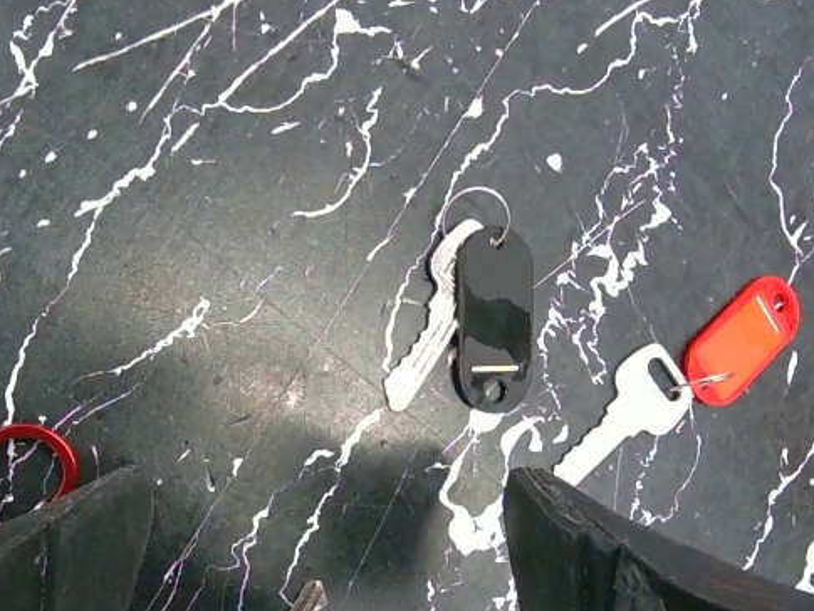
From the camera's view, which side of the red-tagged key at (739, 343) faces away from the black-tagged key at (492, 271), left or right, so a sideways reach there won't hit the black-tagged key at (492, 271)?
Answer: right
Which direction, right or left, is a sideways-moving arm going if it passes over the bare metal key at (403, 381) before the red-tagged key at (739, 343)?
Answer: right
